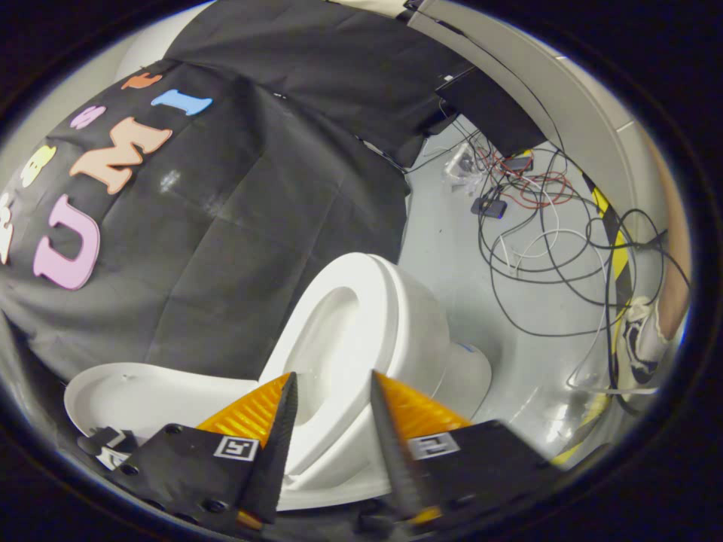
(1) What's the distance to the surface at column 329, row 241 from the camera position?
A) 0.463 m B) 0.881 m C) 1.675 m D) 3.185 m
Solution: B) 0.881 m
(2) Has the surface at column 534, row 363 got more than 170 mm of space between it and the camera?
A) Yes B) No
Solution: A) Yes
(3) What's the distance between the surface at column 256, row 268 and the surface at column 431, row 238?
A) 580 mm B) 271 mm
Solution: A) 580 mm
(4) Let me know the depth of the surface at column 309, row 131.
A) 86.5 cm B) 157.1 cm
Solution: A) 86.5 cm
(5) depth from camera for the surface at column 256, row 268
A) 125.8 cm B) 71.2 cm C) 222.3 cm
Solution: B) 71.2 cm
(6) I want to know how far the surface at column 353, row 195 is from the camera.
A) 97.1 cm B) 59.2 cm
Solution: A) 97.1 cm
